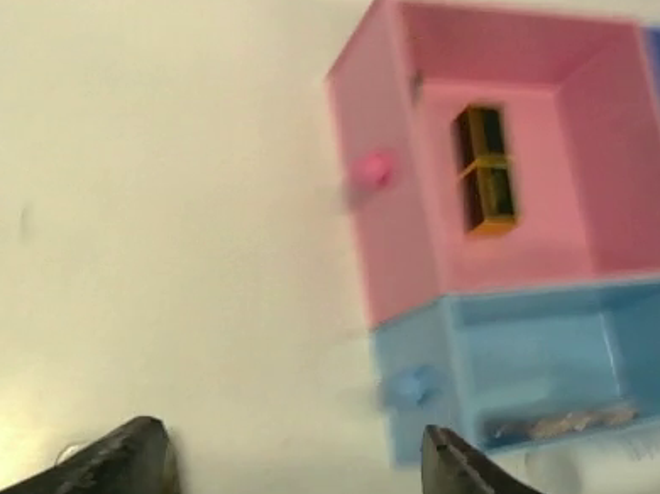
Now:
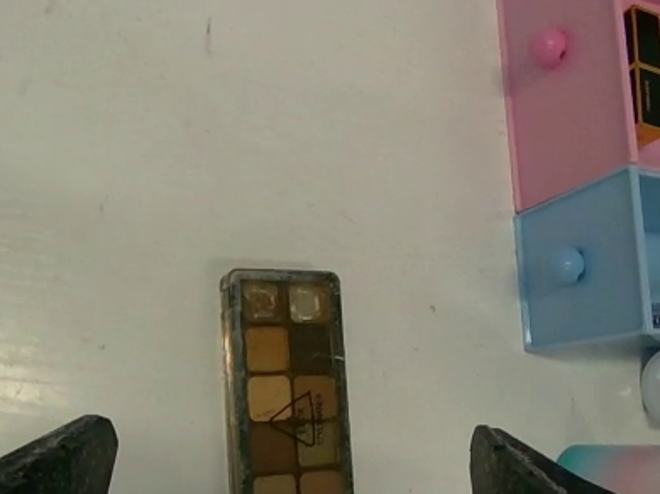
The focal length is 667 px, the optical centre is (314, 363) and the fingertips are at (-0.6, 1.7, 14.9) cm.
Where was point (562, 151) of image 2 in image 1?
[395, 273]
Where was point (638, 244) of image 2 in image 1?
[457, 375]
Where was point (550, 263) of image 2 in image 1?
[396, 386]
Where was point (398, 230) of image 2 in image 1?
[245, 370]
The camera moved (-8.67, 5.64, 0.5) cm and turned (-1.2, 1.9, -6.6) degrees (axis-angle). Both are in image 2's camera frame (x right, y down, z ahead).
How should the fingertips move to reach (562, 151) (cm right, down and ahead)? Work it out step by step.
Same point in image 1: (395, 273)
Lens distortion: small
Without the rotation = (395, 273) rotated by (1.2, -1.9, 6.6) degrees = (383, 268)
Parallax in x = 383 − 562 = -179 px
Pixels from centre = 383 − 314 = 69 px
Depth = (focal length × move right − pixels from centre × move ahead) ÷ parallax = (667 × (-8.67) − 69 × 0.5) ÷ (-179) = (-5782.89 − 34.5) ÷ (-179) = -5817.39 ÷ (-179) = 32.5 cm
Right of the camera = (x − centre x) × depth ÷ focal length = (562 − 314) × 32.5 ÷ 667 = 12.1 cm
Down from the camera = (y − centre y) × depth ÷ focal length = (151 − 363) × 32.5 ÷ 667 = -10.3 cm
From the fingertips = (right, down, depth) − fingertips = (12.1, -10.3, 32.5) − (-0.6, 1.7, 14.9) = (12.7, -12.0, 17.6) cm
Would closing now pinch that exact spot? no
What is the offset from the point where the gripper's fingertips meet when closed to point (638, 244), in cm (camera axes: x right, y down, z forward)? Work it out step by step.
Same point in image 1: (457, 375)
Lens distortion: small
Without the rotation = (457, 375) rotated by (1.2, -1.9, 6.6) degrees = (433, 376)
Parallax in x = 433 − 638 = -205 px
Pixels from centre = 433 − 314 = 119 px
Depth = (focal length × move right − pixels from centre × move ahead) ÷ parallax = (667 × (-8.67) − 119 × 0.5) ÷ (-205) = (-5782.89 − 59.5) ÷ (-205) = -5842.39 ÷ (-205) = 28.5 cm
Right of the camera ≈ 14.0 cm
Down from the camera ≈ -5.1 cm
From the fingertips = (right, down, depth) − fingertips = (14.0, -5.1, 28.5) − (-0.6, 1.7, 14.9) = (14.6, -6.8, 13.6) cm
Would closing now pinch that exact spot? no
